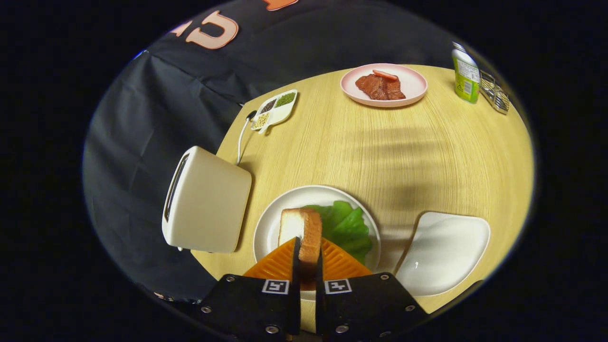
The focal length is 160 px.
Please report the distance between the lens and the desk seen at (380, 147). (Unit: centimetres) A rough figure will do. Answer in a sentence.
The z-distance from the camera to the desk seen at (380, 147) is 23 centimetres.

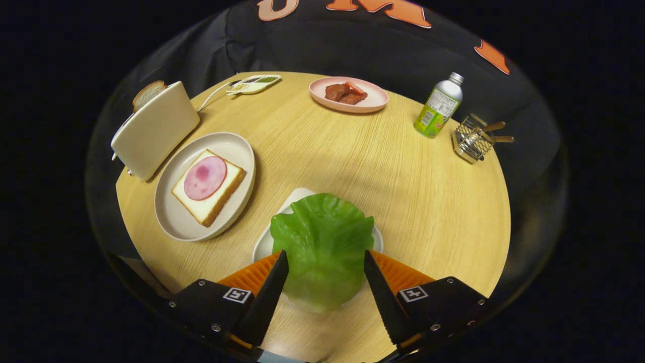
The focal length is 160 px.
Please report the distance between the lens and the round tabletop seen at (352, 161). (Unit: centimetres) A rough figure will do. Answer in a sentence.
The z-distance from the camera to the round tabletop seen at (352, 161) is 26 centimetres.

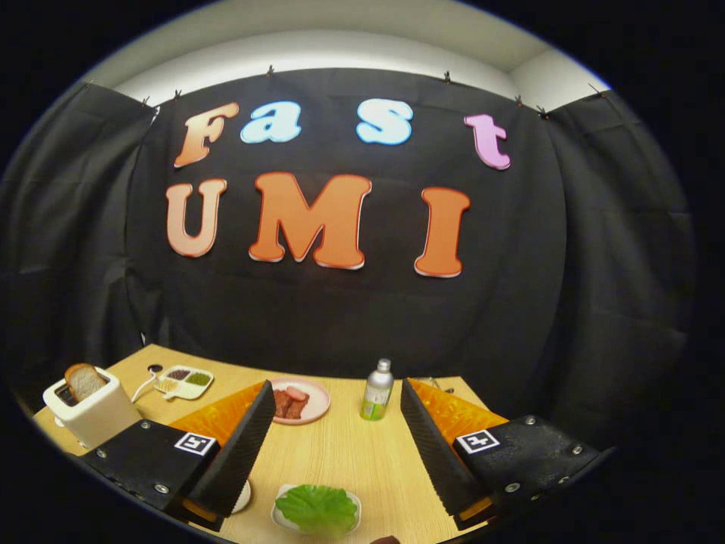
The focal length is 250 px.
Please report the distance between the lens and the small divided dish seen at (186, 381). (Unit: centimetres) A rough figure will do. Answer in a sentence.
The z-distance from the camera to the small divided dish seen at (186, 381) is 46 centimetres.

